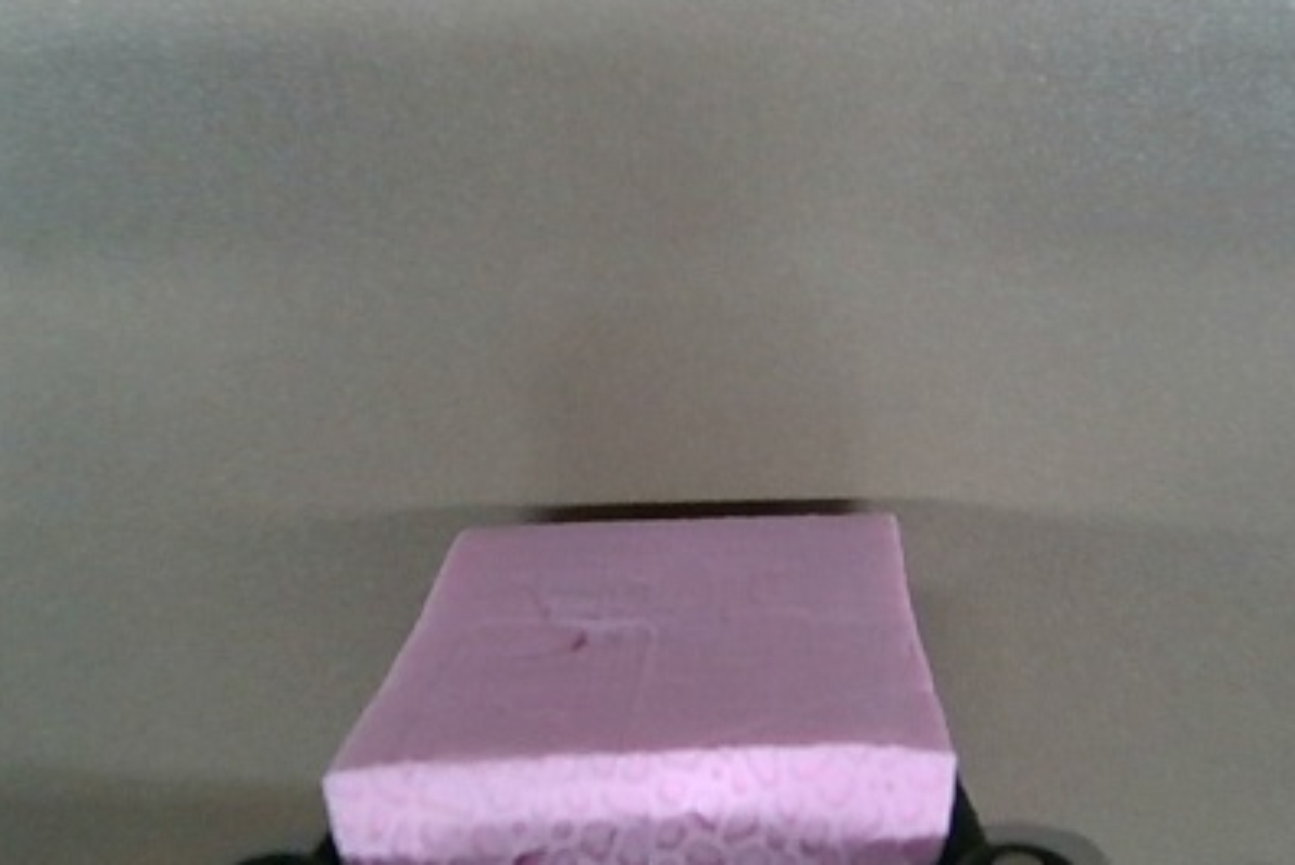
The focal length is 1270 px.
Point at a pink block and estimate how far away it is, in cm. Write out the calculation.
Position in the image: (640, 781)
Edges: (327, 794), (950, 794)
Size in the image = 950 - 327 = 623 px
Physical size ≈ 5.7 cm
Depth = focal length * physical size / size in the image = 1270 * 5.7 / 623 = 11.6 cm
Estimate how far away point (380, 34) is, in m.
0.171
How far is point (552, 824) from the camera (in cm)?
11.4
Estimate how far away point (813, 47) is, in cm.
17.1
